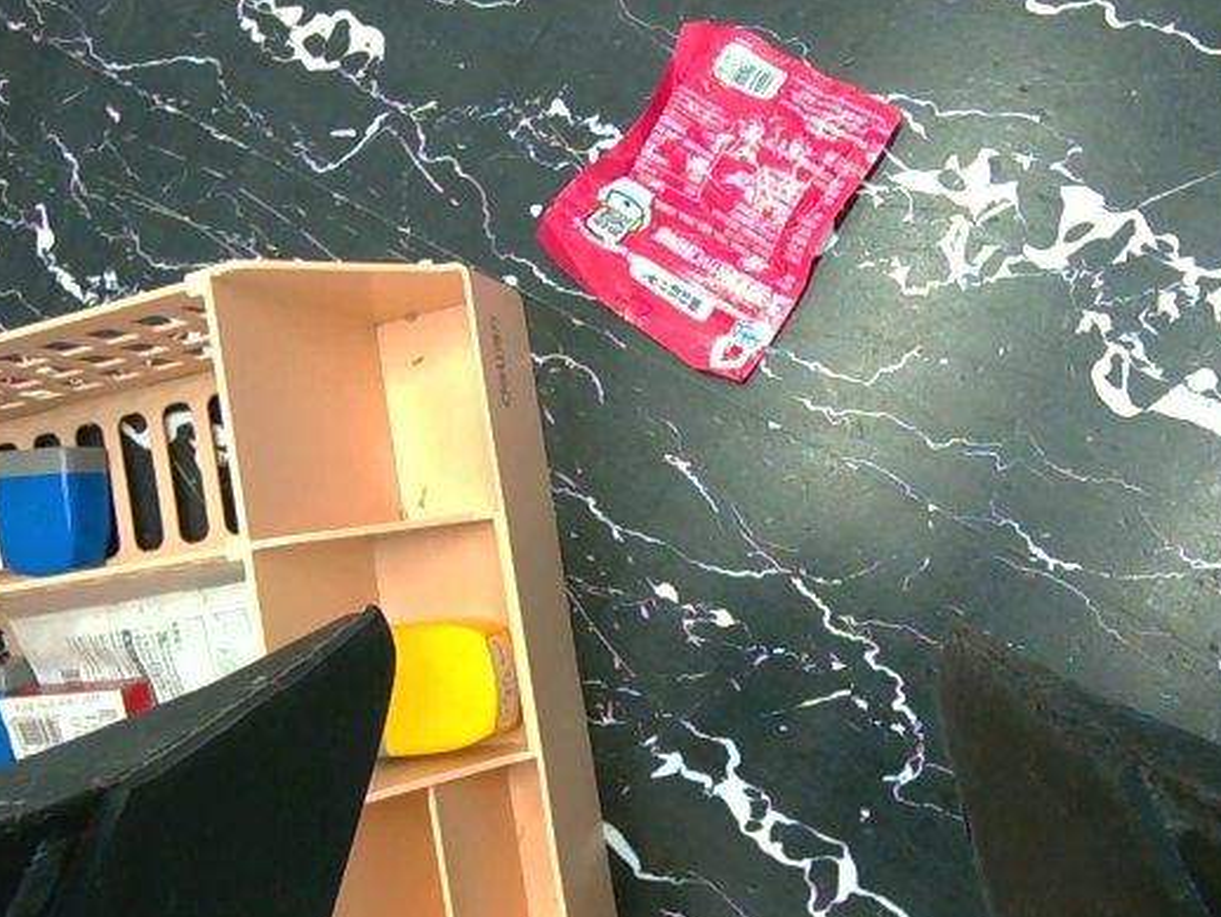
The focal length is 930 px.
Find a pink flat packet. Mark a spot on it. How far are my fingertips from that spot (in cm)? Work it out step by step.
Where the fingertips would meet: at (659, 645), depth: about 14.9 cm
Pink flat packet: at (717, 192), depth: about 30.8 cm
Forward = object depth - fingertip depth = 30.8 - 14.9 = 15.9 cm
Right of the fingertips: about 1.7 cm
Down from the fingertips: about -13.1 cm
Distance = sqrt(forward^2 + right^2 + down^2) = sqrt(15.9^2 + 1.7^2 + (-13.1)^2) = 20.7 cm
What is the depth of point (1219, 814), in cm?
7.4
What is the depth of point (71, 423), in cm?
39.1
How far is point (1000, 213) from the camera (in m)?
0.294
